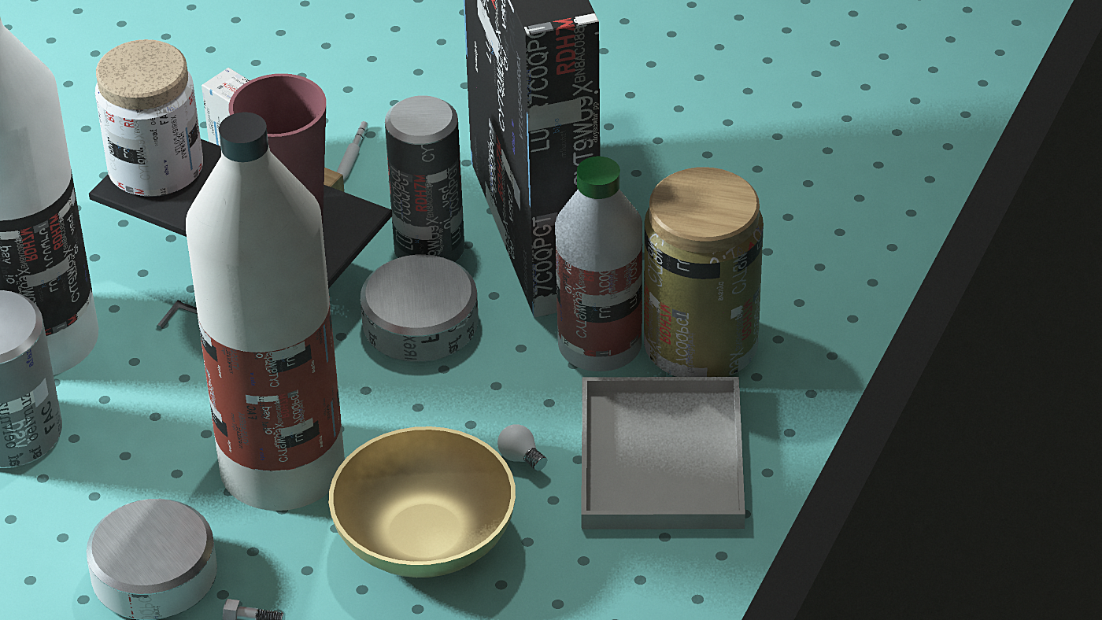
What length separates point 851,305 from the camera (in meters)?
2.20

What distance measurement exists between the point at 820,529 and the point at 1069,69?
0.34m

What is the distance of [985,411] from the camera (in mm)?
1531

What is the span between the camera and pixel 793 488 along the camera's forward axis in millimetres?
2070

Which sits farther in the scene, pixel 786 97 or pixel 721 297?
pixel 786 97

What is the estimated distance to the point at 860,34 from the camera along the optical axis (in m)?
2.43

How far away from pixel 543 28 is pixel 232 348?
0.990 ft

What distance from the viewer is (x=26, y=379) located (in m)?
2.04

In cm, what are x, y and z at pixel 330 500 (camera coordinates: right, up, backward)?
(-14.9, -12.9, -201.4)

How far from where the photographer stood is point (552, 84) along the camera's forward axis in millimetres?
2046

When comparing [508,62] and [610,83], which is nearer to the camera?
[508,62]

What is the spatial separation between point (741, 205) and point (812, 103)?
1.044 feet

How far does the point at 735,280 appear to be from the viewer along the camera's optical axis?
2077mm

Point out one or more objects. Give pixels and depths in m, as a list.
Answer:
- plug (352, 151): 2.319 m
- bottle (599, 271): 2.086 m

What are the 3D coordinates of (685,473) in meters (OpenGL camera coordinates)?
(0.093, -0.114, -2.078)

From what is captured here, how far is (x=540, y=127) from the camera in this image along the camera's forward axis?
2.07 meters

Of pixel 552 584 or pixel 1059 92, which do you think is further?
pixel 552 584

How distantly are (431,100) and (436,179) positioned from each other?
5.8 centimetres
